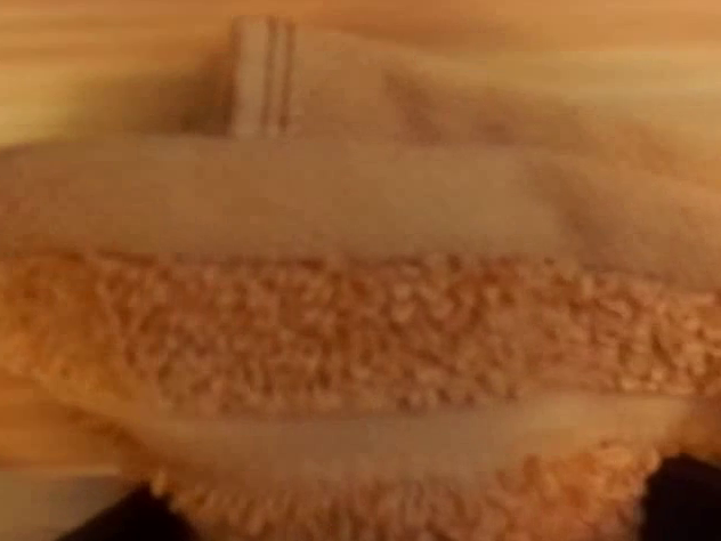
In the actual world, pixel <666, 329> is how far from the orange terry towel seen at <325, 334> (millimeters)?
48 mm
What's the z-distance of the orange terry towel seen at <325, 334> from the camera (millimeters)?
120 mm
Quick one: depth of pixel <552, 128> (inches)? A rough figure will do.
5 in
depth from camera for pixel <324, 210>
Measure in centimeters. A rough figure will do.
12 cm
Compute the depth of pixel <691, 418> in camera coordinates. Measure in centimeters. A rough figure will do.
13 cm
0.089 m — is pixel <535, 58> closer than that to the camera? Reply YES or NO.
NO
